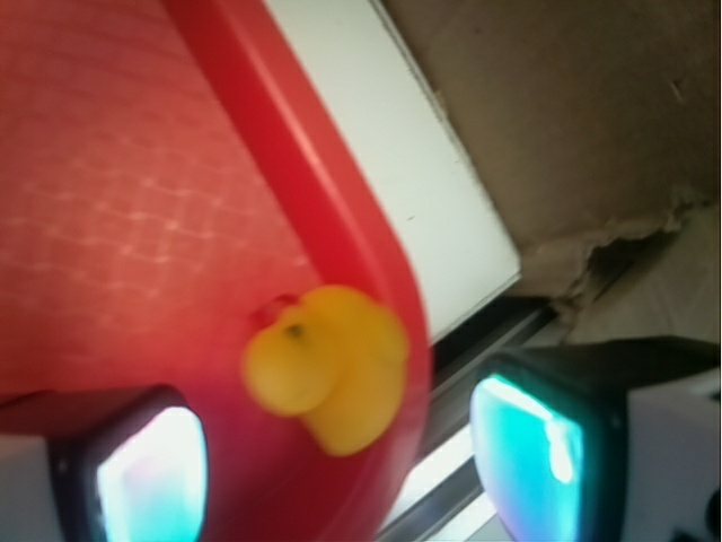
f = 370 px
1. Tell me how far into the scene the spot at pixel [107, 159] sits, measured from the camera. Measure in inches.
3.2 in
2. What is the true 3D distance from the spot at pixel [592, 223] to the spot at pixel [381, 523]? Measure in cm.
9.0 cm
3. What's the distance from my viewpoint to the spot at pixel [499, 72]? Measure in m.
0.094 m
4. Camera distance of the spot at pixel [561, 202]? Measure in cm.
9.9 cm
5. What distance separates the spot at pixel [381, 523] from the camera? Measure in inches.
3.2 in
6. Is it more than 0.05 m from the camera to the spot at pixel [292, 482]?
Yes
